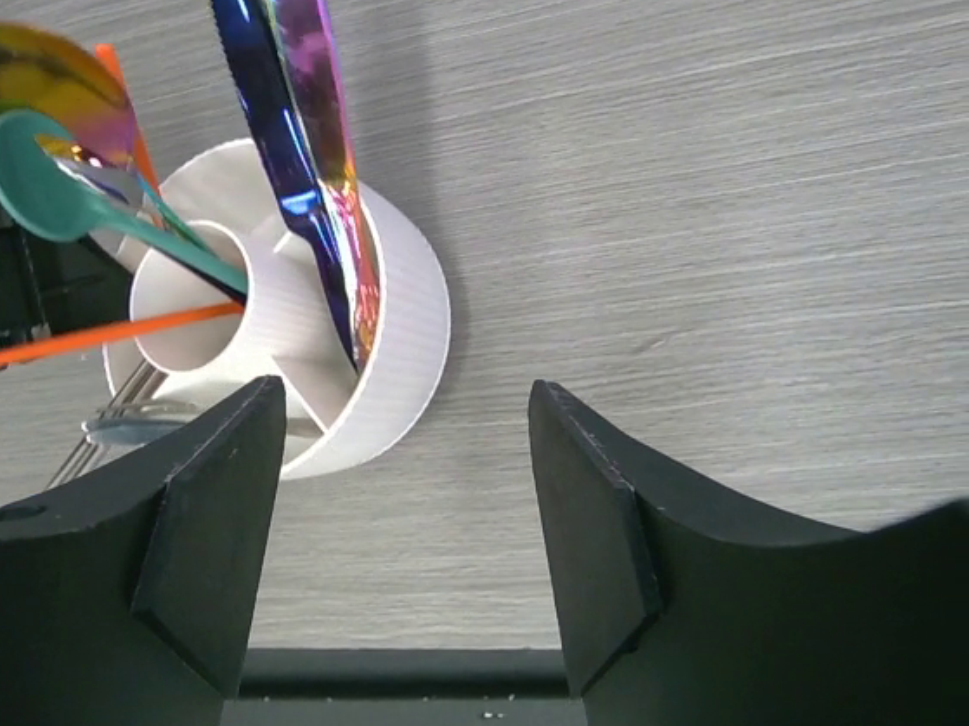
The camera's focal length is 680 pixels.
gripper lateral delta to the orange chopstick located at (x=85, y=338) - Left 12.0 centimeters
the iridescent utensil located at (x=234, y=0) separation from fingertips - 15.2 centimeters
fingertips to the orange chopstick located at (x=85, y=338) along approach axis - 7.2 centimeters
